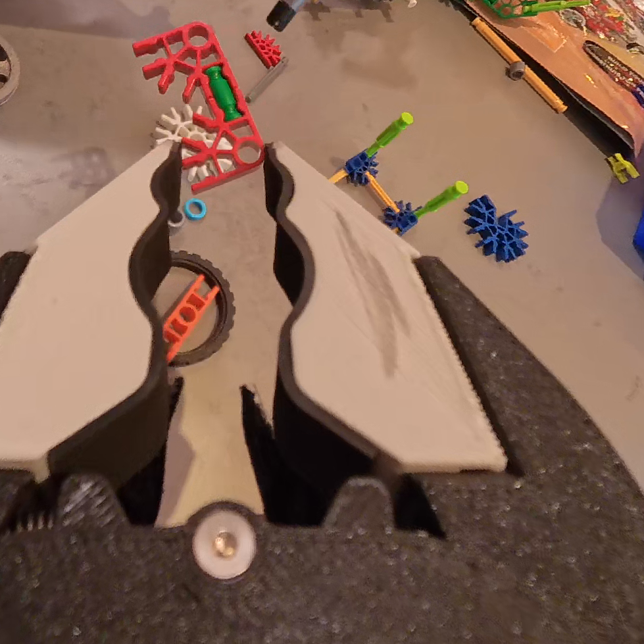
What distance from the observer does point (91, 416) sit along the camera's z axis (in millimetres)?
67

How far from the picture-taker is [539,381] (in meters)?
0.083

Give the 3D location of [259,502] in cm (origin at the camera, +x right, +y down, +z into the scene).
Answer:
(-2.5, 6.2, 20.7)

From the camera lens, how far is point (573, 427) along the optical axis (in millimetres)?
78

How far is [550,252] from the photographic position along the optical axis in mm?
326

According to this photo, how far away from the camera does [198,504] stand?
7.69 inches

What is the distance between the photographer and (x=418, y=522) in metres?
0.072

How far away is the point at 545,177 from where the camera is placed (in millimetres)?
344

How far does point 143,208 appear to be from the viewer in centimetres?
9.9

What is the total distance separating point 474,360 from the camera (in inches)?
3.29
